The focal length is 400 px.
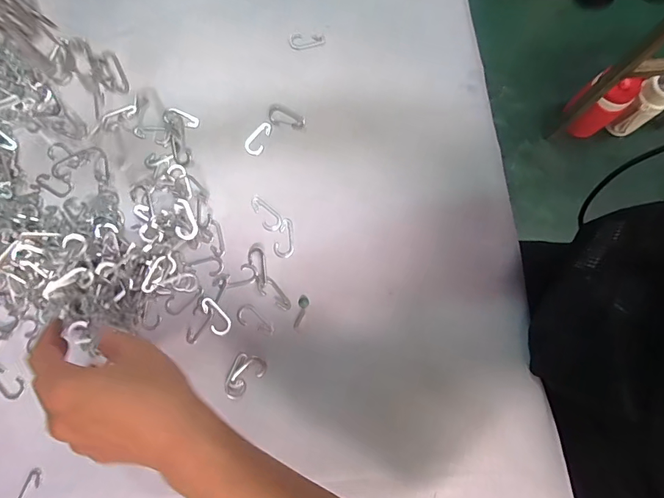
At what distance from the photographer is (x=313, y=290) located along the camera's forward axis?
1.198 ft

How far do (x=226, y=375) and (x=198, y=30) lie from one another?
1.134 ft

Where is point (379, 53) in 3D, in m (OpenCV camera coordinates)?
(0.050, -0.207, 0.421)

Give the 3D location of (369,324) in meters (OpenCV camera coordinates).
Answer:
(0.034, 0.069, 0.361)

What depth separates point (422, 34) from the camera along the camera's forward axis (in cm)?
41.8

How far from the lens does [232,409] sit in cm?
33.9

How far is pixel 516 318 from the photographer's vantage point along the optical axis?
0.356 meters

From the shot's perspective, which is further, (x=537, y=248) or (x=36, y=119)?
(x=537, y=248)

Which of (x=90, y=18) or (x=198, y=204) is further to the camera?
(x=90, y=18)

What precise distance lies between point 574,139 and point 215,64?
48.99 inches

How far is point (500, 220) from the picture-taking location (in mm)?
365

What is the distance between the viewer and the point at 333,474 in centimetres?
33.0

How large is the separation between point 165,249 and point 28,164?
0.552ft

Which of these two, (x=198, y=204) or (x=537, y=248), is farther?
(x=537, y=248)

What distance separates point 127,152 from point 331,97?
0.687ft

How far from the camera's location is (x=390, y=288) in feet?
1.211

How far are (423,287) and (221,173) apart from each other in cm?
22.3

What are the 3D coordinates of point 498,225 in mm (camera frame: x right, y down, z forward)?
(153, -22, 364)

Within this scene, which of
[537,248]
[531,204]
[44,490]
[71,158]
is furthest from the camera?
[531,204]

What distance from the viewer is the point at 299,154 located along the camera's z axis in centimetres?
39.6

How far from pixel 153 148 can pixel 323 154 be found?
167mm

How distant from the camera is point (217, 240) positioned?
37.4cm

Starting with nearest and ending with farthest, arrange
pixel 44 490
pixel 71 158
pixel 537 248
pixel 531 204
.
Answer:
1. pixel 44 490
2. pixel 71 158
3. pixel 537 248
4. pixel 531 204
